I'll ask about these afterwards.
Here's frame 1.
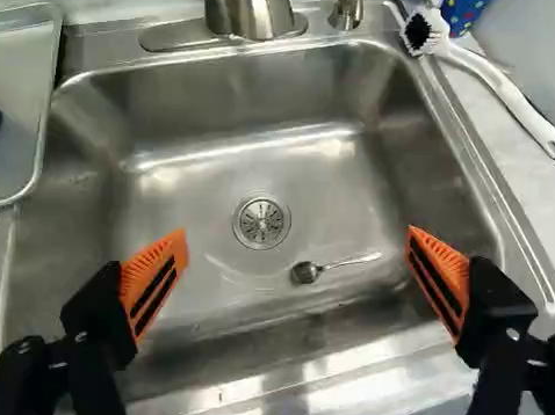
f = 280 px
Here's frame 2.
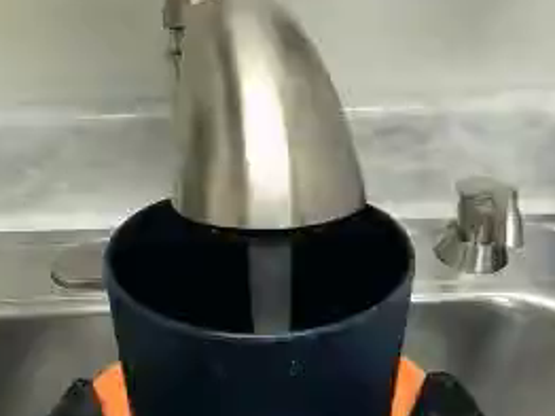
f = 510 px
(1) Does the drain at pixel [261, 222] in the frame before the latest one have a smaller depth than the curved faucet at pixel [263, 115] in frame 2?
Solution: no
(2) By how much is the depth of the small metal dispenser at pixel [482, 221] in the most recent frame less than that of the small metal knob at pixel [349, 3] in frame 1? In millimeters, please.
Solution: 57 mm
